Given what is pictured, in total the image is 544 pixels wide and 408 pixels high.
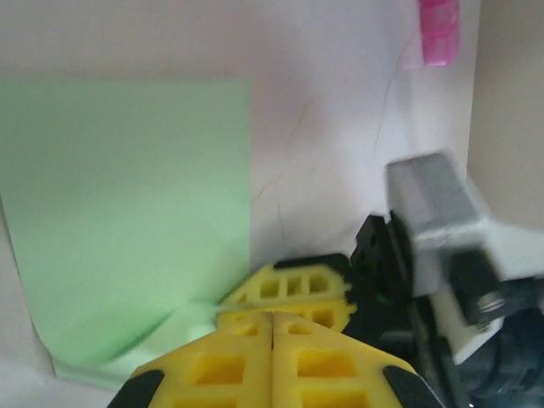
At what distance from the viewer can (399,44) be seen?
0.971 ft

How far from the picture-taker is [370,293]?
165 mm

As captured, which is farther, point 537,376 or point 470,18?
point 470,18

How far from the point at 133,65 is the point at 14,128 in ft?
0.15

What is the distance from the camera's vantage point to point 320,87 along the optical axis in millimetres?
219

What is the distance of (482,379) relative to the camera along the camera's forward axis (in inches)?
6.67

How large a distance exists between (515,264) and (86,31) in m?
0.16

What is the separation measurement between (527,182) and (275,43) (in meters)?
0.56

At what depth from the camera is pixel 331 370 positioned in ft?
0.24

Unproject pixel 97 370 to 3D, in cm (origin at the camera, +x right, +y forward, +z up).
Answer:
(-6.8, 13.6, -6.5)

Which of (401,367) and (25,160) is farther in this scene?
(25,160)

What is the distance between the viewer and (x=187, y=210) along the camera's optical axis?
157 millimetres

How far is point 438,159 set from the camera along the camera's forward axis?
0.437 feet

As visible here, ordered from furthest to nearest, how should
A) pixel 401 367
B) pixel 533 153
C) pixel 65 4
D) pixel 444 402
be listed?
pixel 533 153 → pixel 444 402 → pixel 65 4 → pixel 401 367

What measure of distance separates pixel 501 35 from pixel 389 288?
1.741 ft

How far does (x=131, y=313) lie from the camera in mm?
144

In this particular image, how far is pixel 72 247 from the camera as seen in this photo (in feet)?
0.40

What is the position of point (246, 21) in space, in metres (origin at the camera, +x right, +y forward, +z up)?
(-0.012, 0.165, 0.086)

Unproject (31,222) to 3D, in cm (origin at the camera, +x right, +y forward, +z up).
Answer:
(-7.7, 11.1, -0.6)

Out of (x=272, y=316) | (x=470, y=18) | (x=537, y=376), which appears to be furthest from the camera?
(x=470, y=18)

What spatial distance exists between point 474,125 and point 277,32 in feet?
1.69

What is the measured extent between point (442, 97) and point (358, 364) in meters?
0.41

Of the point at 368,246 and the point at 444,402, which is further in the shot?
the point at 368,246
